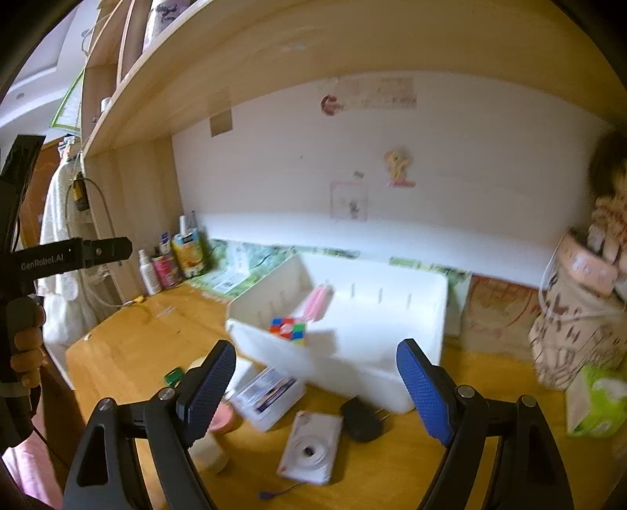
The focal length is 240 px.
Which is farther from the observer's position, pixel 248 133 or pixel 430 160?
pixel 248 133

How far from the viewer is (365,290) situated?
479mm

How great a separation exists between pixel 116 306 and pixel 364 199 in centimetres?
74.3

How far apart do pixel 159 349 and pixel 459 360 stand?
0.548 metres

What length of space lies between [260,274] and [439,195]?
0.459 meters

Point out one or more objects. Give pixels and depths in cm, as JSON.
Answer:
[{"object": "white bin", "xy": [426, 297], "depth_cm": 41.6}]

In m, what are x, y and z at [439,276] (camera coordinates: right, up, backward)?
(0.213, 0.000, -0.385)

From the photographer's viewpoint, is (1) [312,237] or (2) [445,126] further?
(1) [312,237]

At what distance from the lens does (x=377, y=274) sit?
17.73 inches

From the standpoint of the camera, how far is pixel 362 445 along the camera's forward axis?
0.232 metres

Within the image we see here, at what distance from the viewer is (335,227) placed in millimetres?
456

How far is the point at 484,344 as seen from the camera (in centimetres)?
33.6

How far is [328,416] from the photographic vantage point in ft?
0.840

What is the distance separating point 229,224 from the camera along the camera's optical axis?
1.958ft

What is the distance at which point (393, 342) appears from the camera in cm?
37.9

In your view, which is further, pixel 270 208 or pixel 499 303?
pixel 270 208

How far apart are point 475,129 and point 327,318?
420mm

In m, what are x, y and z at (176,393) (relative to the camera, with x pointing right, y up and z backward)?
(-0.050, -0.041, -0.068)
